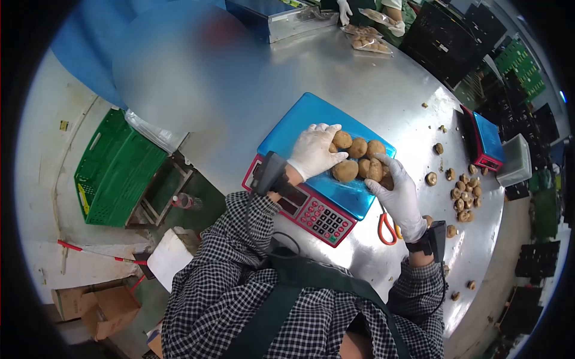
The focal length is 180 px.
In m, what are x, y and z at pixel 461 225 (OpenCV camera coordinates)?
(0.658, 0.181, 0.493)

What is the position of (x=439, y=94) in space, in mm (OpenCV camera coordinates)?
(710, -429, 627)

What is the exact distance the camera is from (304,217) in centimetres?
44.7

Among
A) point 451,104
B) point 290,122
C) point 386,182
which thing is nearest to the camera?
point 386,182

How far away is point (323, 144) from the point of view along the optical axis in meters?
0.335

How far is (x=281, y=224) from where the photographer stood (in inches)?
19.28

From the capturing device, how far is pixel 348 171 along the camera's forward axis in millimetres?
379

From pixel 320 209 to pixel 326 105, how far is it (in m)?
0.269

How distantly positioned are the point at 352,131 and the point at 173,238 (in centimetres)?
72.1

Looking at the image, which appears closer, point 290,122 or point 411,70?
point 290,122

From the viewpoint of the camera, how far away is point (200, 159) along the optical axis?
583mm

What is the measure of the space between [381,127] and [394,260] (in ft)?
1.441

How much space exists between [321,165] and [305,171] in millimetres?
33

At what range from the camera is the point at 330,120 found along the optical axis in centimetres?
44.0

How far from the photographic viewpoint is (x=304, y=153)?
1.064ft

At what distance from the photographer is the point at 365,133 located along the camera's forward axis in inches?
16.98

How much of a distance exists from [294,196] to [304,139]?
5.99 inches

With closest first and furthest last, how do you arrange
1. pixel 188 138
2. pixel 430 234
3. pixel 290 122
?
pixel 430 234, pixel 290 122, pixel 188 138

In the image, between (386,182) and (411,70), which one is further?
(411,70)

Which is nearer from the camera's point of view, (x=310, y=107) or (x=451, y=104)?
(x=310, y=107)

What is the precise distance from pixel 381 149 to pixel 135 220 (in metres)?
1.839

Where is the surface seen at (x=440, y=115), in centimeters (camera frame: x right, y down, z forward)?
(65.5, -29.8, 60.1)

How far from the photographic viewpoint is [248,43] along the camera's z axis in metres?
0.616
